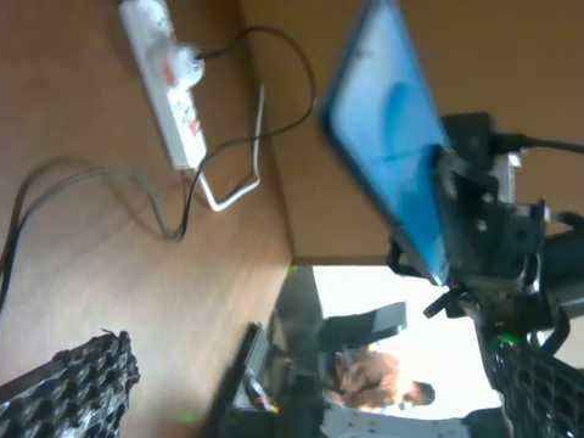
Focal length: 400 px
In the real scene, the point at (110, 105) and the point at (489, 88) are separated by 66.8 centimeters, point to point.
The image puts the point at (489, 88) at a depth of 74.1 centimeters.
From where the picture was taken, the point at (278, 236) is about 93.3 centimeters away.
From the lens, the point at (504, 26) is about 68.8 centimeters away.
